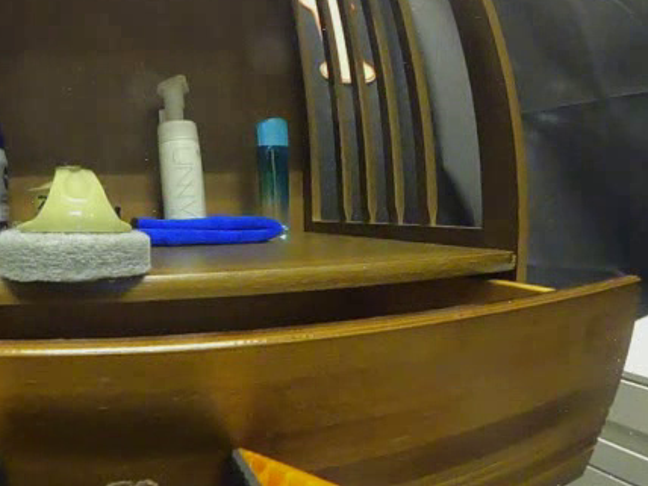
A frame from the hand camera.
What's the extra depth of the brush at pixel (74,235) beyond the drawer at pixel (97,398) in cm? 6.8 cm.
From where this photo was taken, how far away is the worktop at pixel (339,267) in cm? 26.8 cm.
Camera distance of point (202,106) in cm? 56.5 cm.
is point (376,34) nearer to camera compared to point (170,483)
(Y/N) N.
